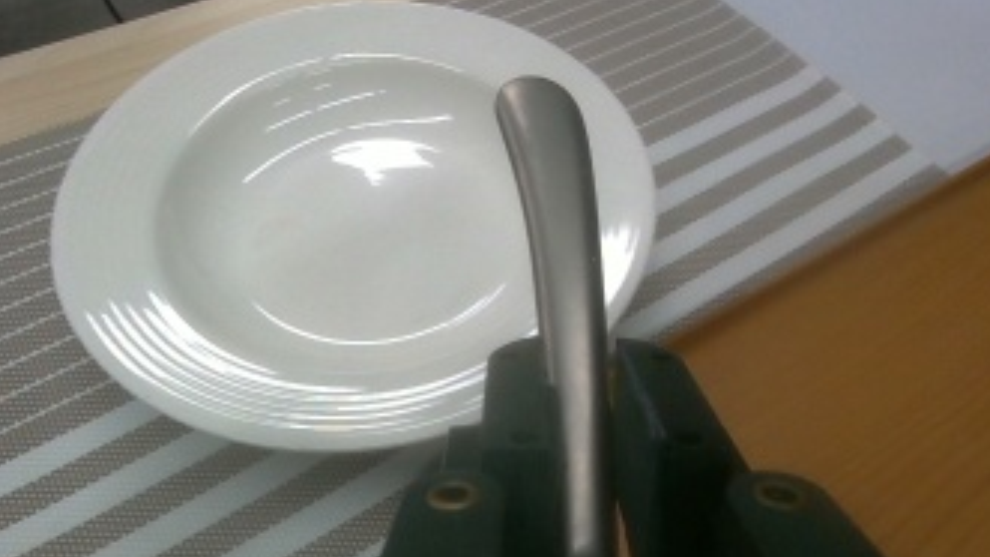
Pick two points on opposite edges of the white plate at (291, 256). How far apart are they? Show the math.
Real span ≈ 20.4 cm
Edges: (55, 226), (650, 226)
Span in the image = 650 - 55 = 595 px
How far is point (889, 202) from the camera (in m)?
0.292
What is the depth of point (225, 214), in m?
0.253
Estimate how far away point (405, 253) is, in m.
0.255
